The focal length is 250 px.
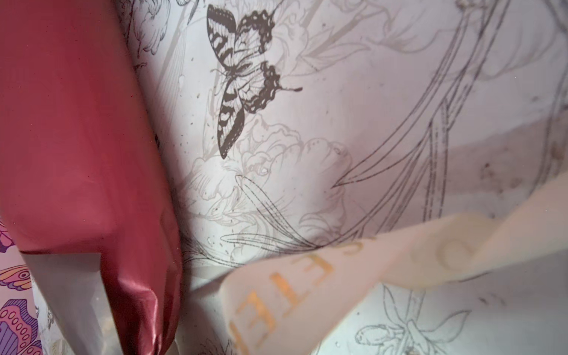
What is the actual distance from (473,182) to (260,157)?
9.4 cm

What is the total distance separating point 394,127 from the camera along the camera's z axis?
105 millimetres

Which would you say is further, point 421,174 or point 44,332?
point 44,332

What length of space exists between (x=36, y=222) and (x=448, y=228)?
0.752 ft

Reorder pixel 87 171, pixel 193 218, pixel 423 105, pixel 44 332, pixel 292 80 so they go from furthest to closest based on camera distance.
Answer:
pixel 44 332
pixel 193 218
pixel 87 171
pixel 292 80
pixel 423 105

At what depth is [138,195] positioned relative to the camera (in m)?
0.160

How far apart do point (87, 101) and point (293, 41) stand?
13.8 cm

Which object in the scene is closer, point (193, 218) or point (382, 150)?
point (382, 150)

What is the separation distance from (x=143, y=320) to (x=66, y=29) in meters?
0.187

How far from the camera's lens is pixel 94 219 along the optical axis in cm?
15.0

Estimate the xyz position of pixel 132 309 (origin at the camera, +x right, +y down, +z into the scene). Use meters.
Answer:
(-0.095, 0.077, 0.154)

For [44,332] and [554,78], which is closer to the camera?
[554,78]

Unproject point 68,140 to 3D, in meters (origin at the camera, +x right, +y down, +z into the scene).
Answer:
(-0.139, -0.022, 0.151)

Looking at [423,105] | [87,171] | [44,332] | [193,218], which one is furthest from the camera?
[44,332]

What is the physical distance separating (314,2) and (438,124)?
0.247ft

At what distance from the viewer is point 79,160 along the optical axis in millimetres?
151

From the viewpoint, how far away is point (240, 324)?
0.081 meters

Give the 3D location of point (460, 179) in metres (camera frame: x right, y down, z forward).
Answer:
(0.061, 0.000, 0.095)

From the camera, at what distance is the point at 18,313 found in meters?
0.562

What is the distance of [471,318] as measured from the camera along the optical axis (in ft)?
0.319

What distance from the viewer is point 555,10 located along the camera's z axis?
7.9cm

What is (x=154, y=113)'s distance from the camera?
0.204 metres

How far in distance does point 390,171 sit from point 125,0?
265 millimetres
